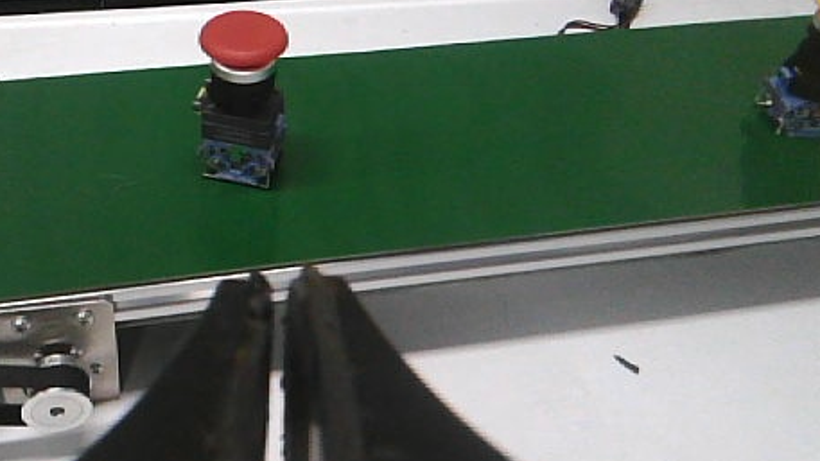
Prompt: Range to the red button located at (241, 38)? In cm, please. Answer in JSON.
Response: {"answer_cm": 38.3}

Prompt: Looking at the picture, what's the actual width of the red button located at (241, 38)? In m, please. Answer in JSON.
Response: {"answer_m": 0.038}

